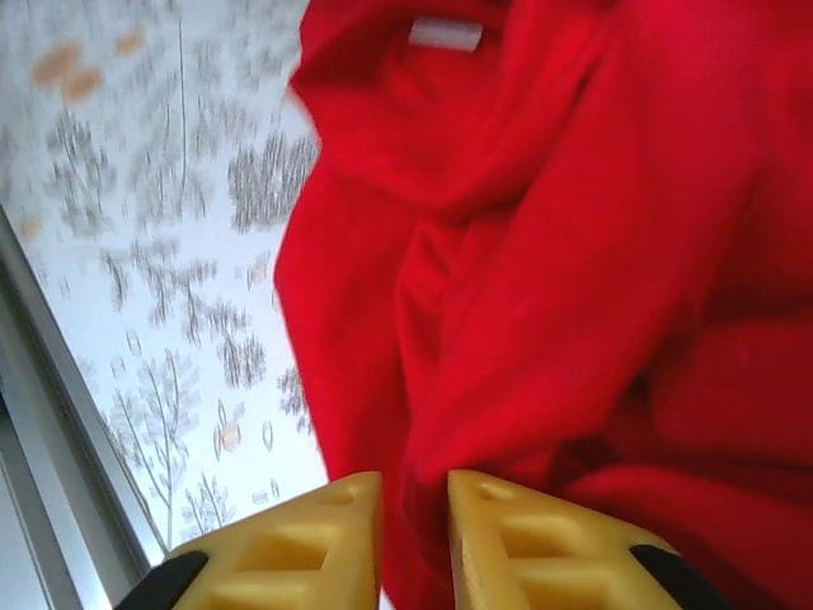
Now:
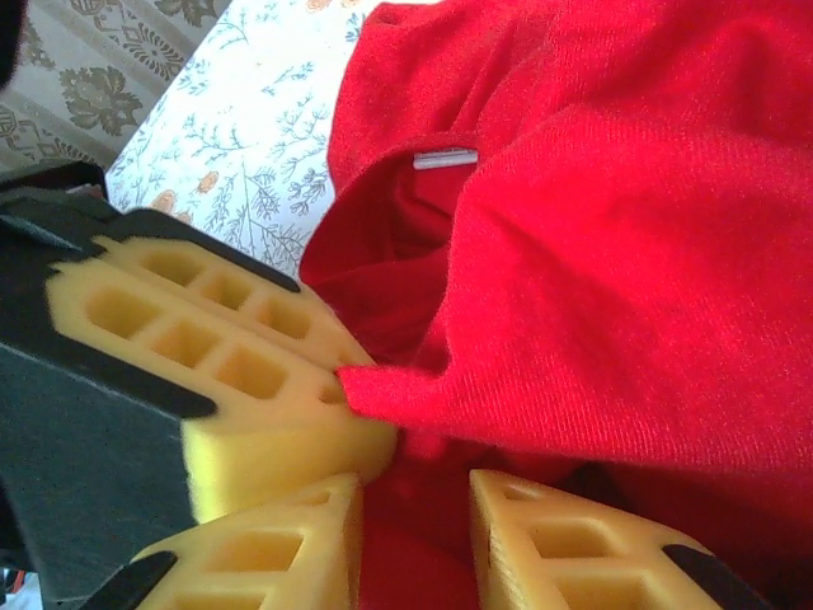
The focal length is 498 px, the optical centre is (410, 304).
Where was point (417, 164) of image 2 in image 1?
[411, 35]
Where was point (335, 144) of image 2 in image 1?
[316, 11]
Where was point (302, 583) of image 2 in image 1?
on the gripper
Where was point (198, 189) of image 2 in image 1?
[116, 49]
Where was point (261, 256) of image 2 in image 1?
[194, 124]
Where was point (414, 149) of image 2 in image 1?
[422, 11]
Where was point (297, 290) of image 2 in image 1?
moved
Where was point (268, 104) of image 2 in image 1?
out of view
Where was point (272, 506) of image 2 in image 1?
moved
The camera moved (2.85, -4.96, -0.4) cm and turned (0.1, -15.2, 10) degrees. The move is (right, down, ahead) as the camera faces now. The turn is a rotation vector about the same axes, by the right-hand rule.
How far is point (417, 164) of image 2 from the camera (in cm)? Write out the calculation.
Match in image 1: (411, 35)
Lens distortion: small
Without the rotation = (411, 35) rotated by (-0.1, 15.2, -10) degrees = (497, 22)
Parallax in y = 22 - 164 = -142 px
Pixels from centre = 22 - 304 = -282 px
Depth = (focal length * move down - pixels from centre * move ahead) / parallax = (498 * (-4.96) - (-282) * (-0.4)) / (-142) = (-2470.08 - 112.8) / (-142) = -2582.88 / (-142) = 18.2 cm
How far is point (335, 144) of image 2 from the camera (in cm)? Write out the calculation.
Match in image 1: (316, 11)
Lens distortion: small
Without the rotation = (316, 11) rotated by (-0.1, 15.2, -10) degrees = (401, 29)
Parallax in y = 29 - 144 = -115 px
Pixels from centre = 29 - 304 = -275 px
Depth = (focal length * move down - pixels from centre * move ahead) / parallax = (498 * (-4.96) - (-275) * (-0.4)) / (-115) = (-2470.08 - 110) / (-115) = -2580.08 / (-115) = 22.4 cm
